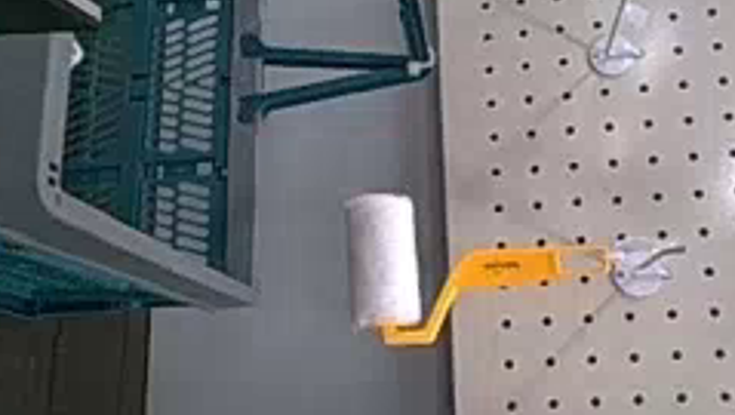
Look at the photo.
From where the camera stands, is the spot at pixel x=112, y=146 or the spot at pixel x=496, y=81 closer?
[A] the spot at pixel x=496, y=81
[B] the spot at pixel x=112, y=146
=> [B] the spot at pixel x=112, y=146
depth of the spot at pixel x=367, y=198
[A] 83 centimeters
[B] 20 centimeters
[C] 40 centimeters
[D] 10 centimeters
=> [C] 40 centimeters
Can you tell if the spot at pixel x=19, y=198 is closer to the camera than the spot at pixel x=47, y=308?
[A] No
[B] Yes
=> [B] Yes
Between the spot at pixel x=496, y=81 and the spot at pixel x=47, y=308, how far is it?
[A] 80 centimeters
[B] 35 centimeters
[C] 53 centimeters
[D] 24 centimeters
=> [B] 35 centimeters
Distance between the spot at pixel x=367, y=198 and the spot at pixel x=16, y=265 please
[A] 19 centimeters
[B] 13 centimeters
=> [A] 19 centimeters
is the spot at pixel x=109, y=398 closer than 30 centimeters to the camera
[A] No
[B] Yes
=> [A] No
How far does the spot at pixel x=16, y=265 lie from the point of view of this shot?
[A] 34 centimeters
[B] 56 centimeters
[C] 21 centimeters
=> [A] 34 centimeters
